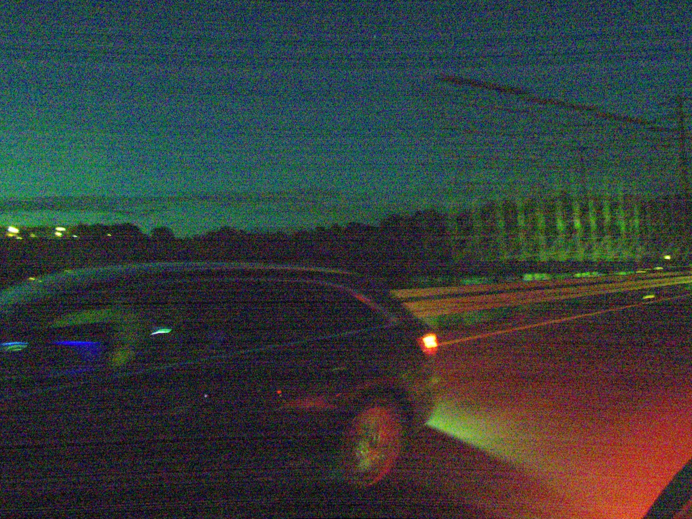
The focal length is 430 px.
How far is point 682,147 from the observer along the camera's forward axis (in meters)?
51.4

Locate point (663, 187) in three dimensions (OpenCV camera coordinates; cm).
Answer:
(3515, -761, 4685)

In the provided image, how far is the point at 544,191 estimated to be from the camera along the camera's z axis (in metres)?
39.6

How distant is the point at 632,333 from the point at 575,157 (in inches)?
1673

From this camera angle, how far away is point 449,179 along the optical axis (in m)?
32.3

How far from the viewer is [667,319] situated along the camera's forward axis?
33.7ft

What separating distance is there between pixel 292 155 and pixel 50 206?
3691 millimetres

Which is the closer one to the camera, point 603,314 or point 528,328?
point 528,328

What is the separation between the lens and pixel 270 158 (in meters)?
2.54

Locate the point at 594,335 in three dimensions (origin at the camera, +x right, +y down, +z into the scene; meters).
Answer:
(4.78, 1.40, 8.21)

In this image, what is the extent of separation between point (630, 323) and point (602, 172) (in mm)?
39085

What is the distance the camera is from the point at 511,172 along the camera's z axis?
40012mm

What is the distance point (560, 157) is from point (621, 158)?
12.9 metres

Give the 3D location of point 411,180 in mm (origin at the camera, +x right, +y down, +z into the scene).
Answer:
(5587, -6462, 36302)

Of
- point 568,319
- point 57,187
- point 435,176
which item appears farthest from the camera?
point 435,176

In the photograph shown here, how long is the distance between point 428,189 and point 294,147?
37001 mm

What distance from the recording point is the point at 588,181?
46.2 meters

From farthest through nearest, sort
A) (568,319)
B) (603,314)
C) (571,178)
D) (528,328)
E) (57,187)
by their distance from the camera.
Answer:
1. (571,178)
2. (603,314)
3. (568,319)
4. (528,328)
5. (57,187)

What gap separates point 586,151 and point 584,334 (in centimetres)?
3876

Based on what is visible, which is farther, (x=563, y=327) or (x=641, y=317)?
(x=641, y=317)

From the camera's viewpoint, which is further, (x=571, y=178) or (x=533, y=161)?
(x=571, y=178)

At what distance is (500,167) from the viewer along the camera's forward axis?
3940 centimetres

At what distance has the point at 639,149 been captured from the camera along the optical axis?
167 feet
